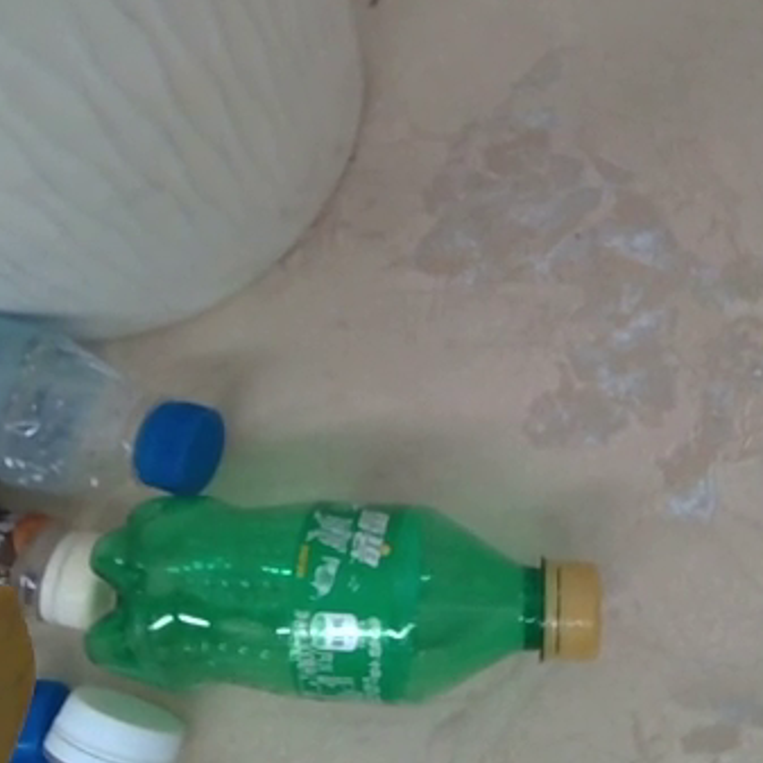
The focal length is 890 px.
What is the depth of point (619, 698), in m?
0.303
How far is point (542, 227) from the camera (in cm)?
36.5
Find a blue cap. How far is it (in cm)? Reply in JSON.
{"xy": [179, 447], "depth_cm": 30.5}
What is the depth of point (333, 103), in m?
0.340
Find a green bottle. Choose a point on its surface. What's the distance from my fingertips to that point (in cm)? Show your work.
Where the fingertips would meet: pixel (472, 630), depth ≈ 9.4 cm
Green bottle: pixel (338, 598), depth ≈ 26.2 cm
Ahead = object depth - fingertip depth = 26.2 - 9.4 = 16.8 cm
Right of the fingertips ≈ -3.8 cm
Down from the fingertips ≈ 5.1 cm
Total distance = √(ahead² + right² + down²) = √(16.8² + (-3.8)² + 5.1²) = 18.0 cm
